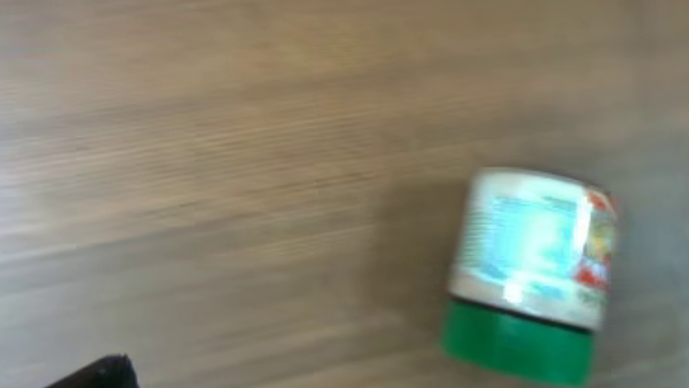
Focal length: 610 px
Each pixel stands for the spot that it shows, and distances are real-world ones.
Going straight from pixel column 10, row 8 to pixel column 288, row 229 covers 0.154m.
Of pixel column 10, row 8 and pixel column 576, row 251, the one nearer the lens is pixel column 576, row 251.
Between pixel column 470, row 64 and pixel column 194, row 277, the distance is 0.166m.
